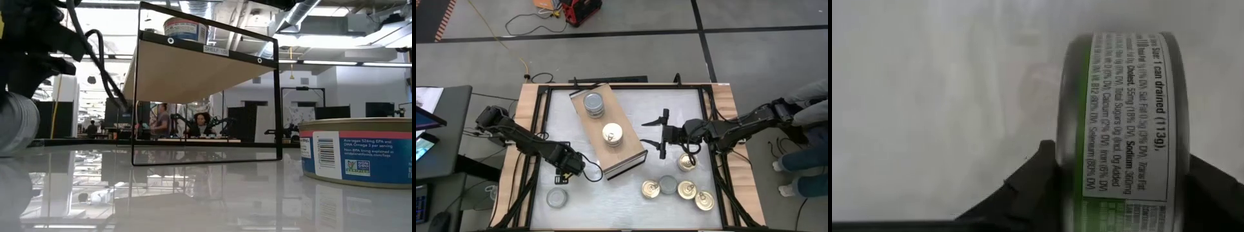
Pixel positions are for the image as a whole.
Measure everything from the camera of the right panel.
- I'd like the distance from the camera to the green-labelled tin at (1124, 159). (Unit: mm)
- Maybe 76 mm.
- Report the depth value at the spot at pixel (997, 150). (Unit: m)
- It's about 0.194 m away.
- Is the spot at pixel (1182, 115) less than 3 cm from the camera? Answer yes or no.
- No.
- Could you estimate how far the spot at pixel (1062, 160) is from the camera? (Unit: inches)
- It's about 3.2 in away.
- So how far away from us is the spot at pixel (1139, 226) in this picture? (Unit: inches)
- It's 3.0 in away.
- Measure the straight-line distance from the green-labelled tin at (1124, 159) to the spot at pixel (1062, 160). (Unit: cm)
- Best guess: 1.5 cm.
